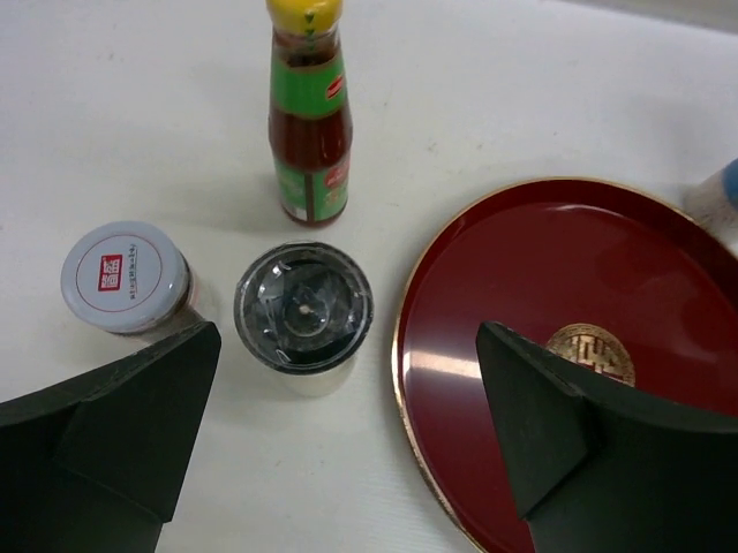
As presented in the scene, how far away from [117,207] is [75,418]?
322 mm

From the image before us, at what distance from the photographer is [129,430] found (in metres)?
0.09

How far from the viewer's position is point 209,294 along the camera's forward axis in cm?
32.2

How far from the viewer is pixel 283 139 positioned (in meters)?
0.26

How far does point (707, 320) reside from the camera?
353 mm

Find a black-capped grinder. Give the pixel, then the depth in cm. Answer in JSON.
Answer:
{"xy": [305, 307], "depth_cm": 20.2}

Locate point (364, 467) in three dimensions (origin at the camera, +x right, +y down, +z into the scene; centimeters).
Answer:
(0.3, 12.6, 30.5)

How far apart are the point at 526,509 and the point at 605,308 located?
29.1cm

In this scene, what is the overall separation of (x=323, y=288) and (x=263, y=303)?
28mm

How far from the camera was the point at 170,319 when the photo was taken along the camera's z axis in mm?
252

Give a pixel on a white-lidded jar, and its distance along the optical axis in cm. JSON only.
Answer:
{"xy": [125, 277], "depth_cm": 23.8}

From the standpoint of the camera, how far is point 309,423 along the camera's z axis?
1.023 ft

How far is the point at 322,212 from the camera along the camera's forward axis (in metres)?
0.33

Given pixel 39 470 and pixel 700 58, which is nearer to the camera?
pixel 39 470

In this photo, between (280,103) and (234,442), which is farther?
(234,442)

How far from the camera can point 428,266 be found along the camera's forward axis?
0.34 metres

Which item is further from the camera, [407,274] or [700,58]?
[700,58]

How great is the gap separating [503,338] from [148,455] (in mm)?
93

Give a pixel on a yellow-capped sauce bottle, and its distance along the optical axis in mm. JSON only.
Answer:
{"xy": [309, 127], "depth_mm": 247}

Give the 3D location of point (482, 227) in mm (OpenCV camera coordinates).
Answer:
(99, -45, 364)
